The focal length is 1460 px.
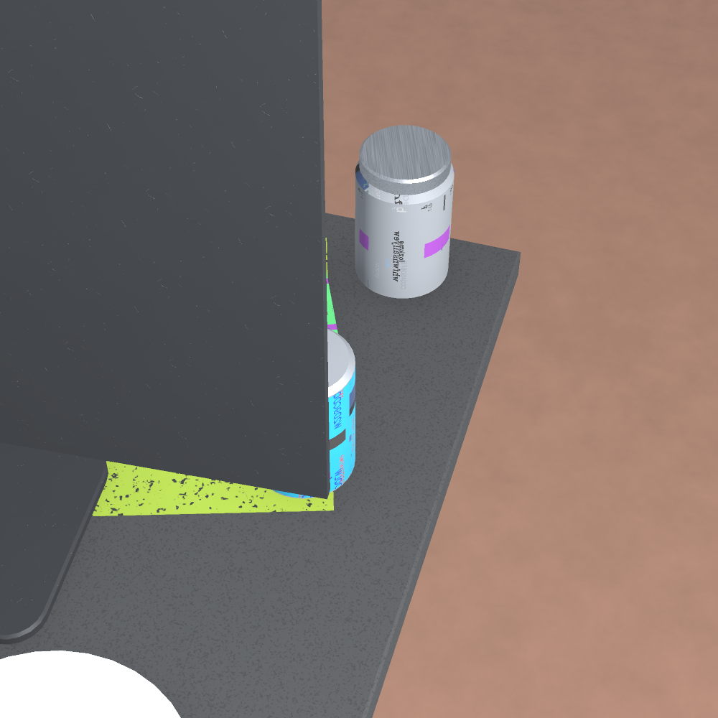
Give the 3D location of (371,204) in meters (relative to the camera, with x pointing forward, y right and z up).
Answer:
(1.120, 0.010, 0.118)

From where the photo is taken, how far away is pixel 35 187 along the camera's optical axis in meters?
0.77

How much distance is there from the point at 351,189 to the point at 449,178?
120.8cm

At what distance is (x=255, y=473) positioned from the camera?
2.960 feet

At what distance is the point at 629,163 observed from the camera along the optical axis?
236.8cm

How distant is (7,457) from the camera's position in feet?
3.47

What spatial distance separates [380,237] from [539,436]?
0.88m

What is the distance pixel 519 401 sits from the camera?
201.2 cm

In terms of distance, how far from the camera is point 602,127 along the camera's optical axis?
7.981 feet

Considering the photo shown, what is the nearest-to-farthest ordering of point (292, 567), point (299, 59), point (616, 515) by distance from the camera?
point (299, 59) < point (292, 567) < point (616, 515)

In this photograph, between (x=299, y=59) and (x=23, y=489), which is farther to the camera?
(x=23, y=489)

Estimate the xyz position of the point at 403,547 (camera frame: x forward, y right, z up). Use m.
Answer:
(1.016, 0.031, -0.131)

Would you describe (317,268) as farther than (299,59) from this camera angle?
Yes

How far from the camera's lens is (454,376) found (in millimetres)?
1128

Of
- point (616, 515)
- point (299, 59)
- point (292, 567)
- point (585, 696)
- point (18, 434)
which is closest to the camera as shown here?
point (299, 59)

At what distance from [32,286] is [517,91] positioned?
1.79 metres

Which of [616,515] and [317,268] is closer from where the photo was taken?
[317,268]

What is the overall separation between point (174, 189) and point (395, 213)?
0.39 m

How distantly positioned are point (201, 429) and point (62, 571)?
18.2 centimetres

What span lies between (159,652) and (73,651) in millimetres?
56

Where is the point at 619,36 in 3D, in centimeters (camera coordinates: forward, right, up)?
(261.3, 46.5, 57.5)

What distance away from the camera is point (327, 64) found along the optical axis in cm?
255.3

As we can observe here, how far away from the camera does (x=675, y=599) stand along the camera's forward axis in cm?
178.9
